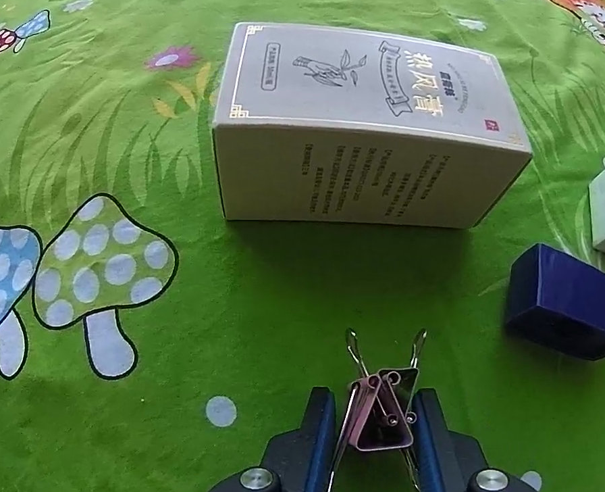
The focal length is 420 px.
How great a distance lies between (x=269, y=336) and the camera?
0.436 ft

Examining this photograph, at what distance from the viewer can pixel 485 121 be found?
11.6 cm

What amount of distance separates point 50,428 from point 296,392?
8.7 cm

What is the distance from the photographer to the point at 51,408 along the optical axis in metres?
0.114

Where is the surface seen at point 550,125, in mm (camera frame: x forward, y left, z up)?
(192, -132, 70)

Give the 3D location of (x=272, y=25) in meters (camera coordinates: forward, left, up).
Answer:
(0.127, 0.013, 0.074)

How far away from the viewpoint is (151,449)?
11.3 centimetres

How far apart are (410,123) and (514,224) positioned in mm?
82

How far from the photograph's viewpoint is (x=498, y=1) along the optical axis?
0.835 ft

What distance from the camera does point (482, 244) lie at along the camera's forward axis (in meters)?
0.156

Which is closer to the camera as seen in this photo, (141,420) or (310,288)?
(141,420)

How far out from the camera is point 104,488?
106 millimetres

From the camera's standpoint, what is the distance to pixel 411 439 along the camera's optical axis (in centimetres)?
9.5

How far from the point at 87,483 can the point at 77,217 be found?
9.6cm

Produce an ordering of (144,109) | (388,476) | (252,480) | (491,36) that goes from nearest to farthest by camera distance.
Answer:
(252,480), (388,476), (144,109), (491,36)

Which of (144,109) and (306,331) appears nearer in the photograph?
(306,331)

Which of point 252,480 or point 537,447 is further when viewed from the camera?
point 537,447

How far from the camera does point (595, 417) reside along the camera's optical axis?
127mm

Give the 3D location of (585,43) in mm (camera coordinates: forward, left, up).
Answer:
(254, -220, 176)

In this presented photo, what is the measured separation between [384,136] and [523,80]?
0.528 ft

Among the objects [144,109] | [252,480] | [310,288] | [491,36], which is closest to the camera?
[252,480]

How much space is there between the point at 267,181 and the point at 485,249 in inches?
3.54

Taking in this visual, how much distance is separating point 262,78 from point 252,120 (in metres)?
0.017
